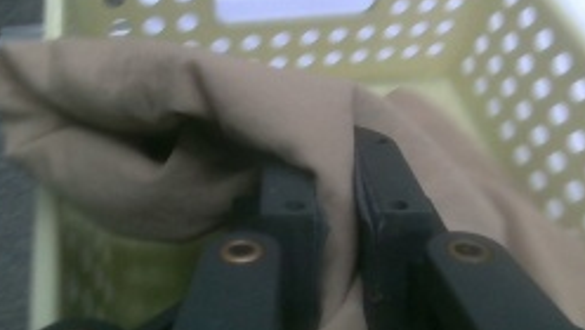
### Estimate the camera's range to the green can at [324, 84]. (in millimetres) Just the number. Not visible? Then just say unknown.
unknown

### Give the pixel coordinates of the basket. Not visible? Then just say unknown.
[529, 81]

